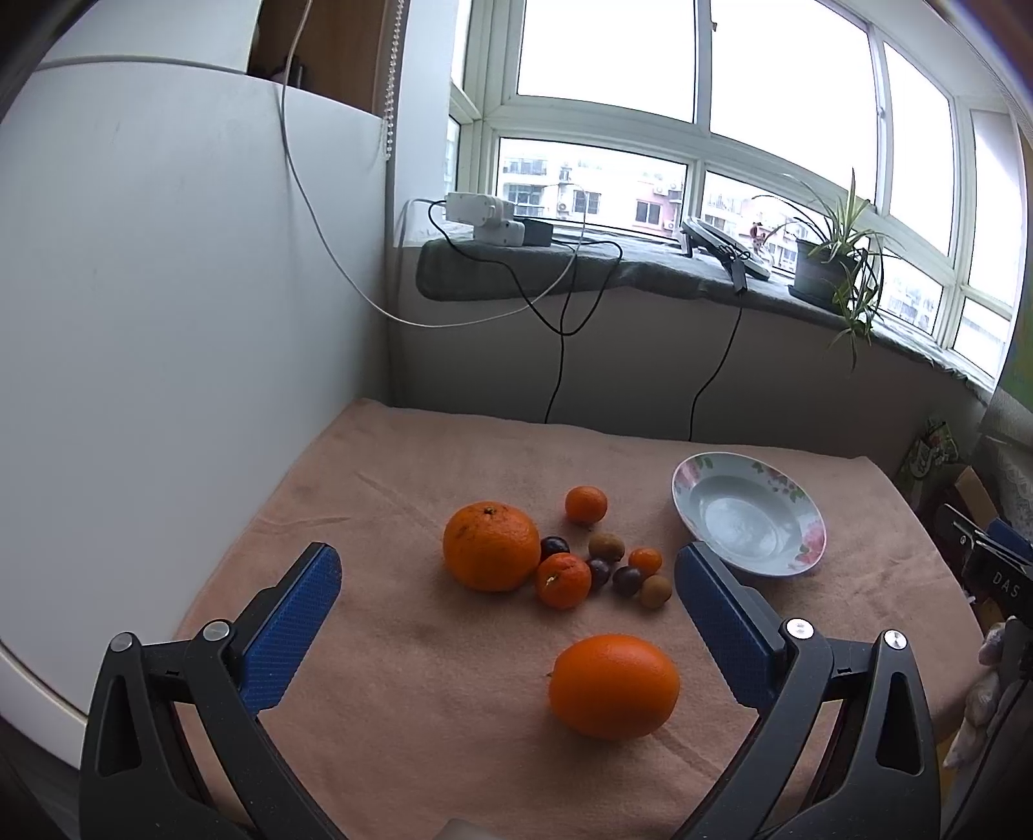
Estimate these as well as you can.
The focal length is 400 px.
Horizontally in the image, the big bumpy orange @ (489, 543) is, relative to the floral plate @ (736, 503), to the left.
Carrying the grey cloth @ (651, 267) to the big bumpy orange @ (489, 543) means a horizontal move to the left in the frame.
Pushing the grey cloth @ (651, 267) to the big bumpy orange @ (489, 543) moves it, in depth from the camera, closer
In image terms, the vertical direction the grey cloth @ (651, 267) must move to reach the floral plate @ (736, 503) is down.
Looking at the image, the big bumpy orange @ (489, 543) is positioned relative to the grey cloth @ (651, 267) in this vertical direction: down.
